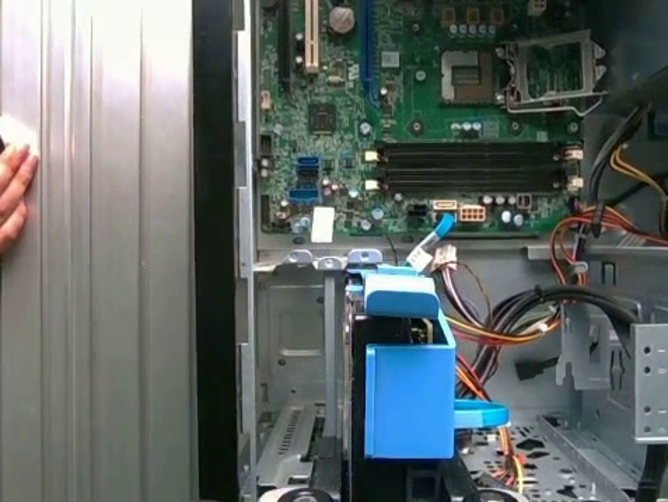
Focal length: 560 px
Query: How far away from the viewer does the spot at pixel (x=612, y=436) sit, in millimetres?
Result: 368
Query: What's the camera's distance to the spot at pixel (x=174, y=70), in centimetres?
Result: 44.1
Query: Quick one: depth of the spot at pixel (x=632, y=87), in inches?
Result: 13.8
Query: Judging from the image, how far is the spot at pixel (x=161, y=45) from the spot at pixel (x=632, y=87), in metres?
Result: 0.347
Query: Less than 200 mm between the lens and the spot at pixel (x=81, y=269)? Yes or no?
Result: No.
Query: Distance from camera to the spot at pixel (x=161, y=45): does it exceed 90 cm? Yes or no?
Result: No.
